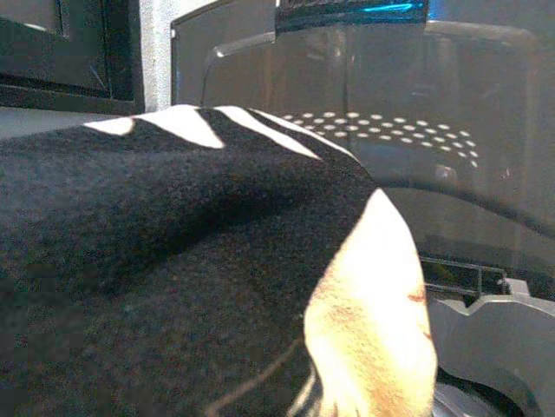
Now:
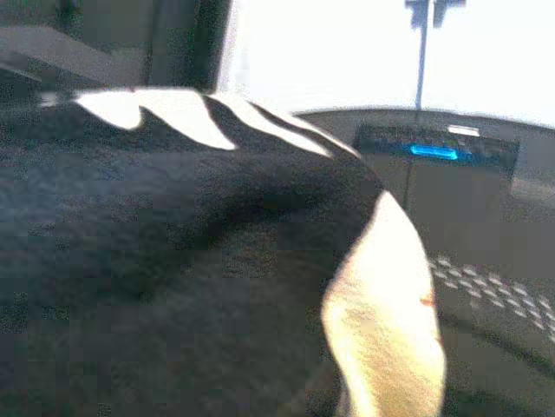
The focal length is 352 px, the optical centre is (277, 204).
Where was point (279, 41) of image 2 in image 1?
out of view
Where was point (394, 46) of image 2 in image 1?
out of view
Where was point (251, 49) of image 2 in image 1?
out of view
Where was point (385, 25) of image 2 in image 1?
out of view
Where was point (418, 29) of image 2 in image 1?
out of view
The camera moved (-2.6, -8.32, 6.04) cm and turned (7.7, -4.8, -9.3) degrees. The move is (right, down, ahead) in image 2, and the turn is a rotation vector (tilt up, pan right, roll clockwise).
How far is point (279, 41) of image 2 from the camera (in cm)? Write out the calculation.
In image 1: out of view, so can't triangulate
Estimated depth ≈ 56.6 cm
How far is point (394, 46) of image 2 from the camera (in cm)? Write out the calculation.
In image 1: out of view, so can't triangulate
Estimated depth ≈ 48.5 cm
